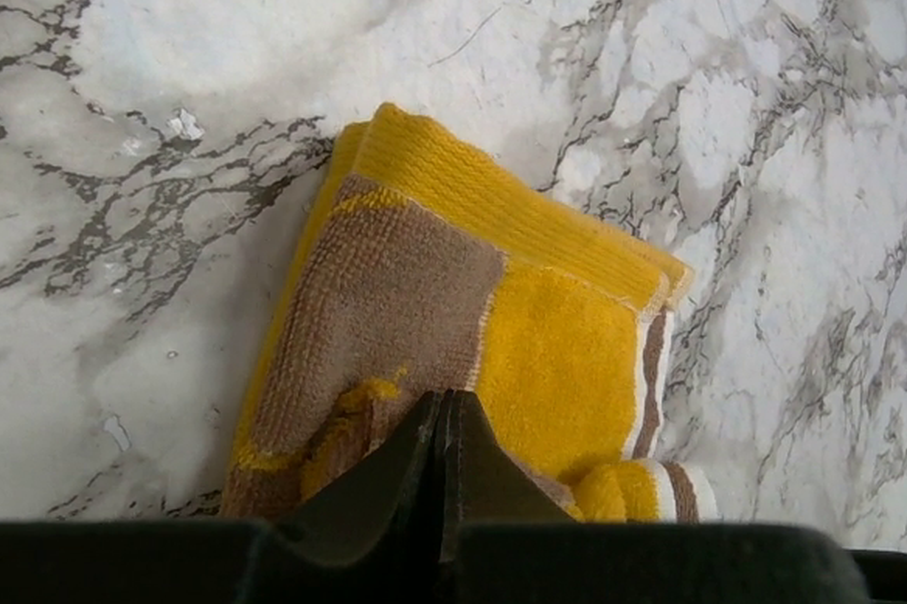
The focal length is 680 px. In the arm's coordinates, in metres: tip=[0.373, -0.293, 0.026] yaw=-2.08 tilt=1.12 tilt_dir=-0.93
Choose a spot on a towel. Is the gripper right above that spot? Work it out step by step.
Towel: pixel (471, 289)
Going straight down, the gripper lands at: (401, 404)
Offset right in the image ≈ 0.005 m
Offset up in the image ≈ 0.027 m
Image right, in the arm's axes = (cos(yaw), sin(yaw)) = (cos(-2.08), sin(-2.08)) = (-0.487, -0.873)
Image up, in the arm's axes = (-sin(yaw), cos(yaw)) = (0.873, -0.487)
Move = offset right · image right + offset up · image up = 0.005 · (-0.487, -0.873) + 0.027 · (0.873, -0.487) = (0.021, -0.018) m
Goal = tip + move = (0.373, -0.293) + (0.021, -0.018) = (0.394, -0.311) m
Length of the move = √(0.021² + (-0.018)²) = 0.028 m
Lined up (within 0.02 m)? 0.028 ≥ 0.02, so no
